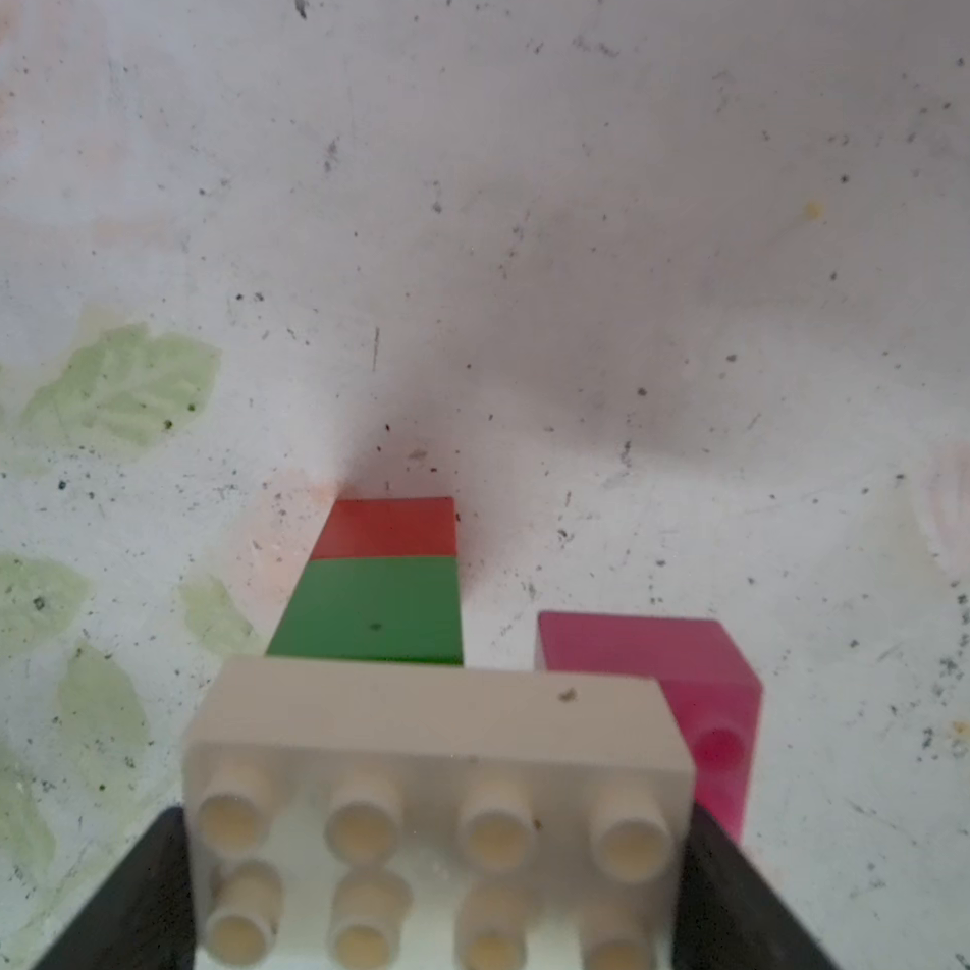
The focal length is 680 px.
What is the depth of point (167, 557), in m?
0.19
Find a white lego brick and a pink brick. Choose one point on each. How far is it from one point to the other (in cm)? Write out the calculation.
White lego brick: at (427, 817), depth ≈ 8.2 cm
Pink brick: at (726, 729), depth ≈ 11.0 cm
Difference across the image ≈ 4.8 cm
Depth difference = 11.0 - 8.2 = 2.8 cm
Distance = √(difference across the image² + depth difference²) = √(4.8² + 2.8²) = 5.6 cm
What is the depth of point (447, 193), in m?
0.17
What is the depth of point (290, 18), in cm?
15.7
